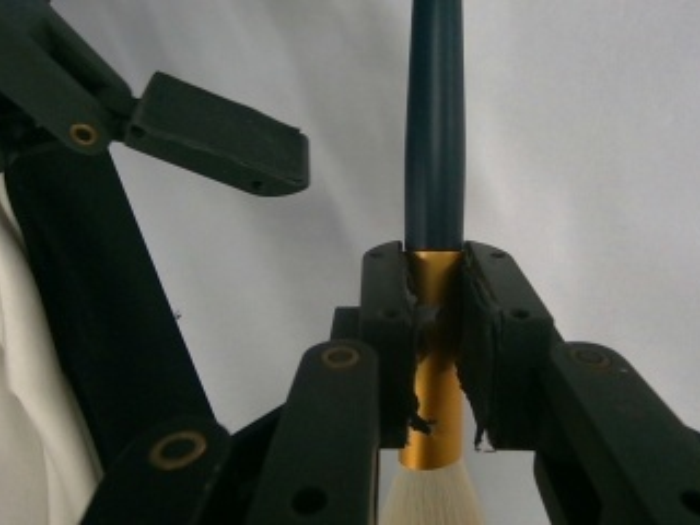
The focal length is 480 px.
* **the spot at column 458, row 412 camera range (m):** 0.09
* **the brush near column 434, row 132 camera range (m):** 0.08
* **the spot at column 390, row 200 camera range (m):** 0.18
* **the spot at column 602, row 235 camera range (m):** 0.15
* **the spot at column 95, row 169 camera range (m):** 0.22
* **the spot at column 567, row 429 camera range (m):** 0.06
